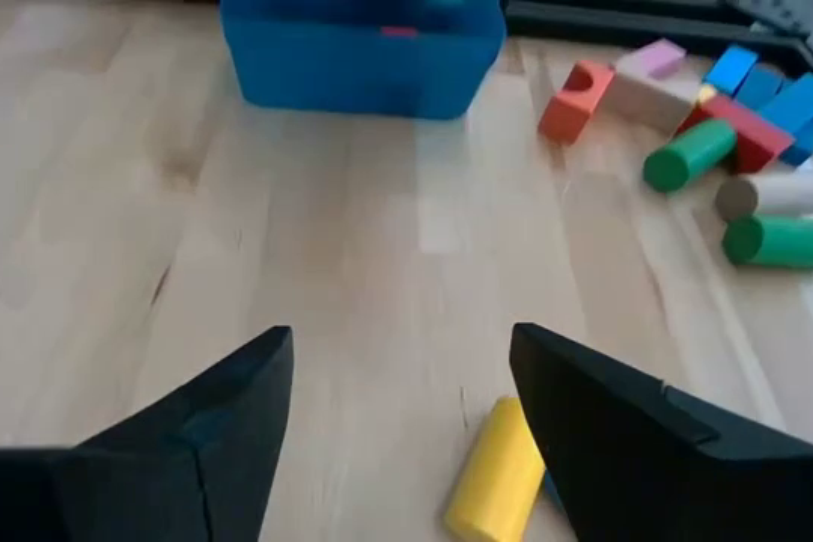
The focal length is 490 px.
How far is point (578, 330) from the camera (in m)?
0.270
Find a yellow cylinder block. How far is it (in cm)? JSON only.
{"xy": [494, 475], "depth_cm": 19.7}
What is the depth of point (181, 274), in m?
0.272
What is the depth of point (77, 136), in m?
0.328
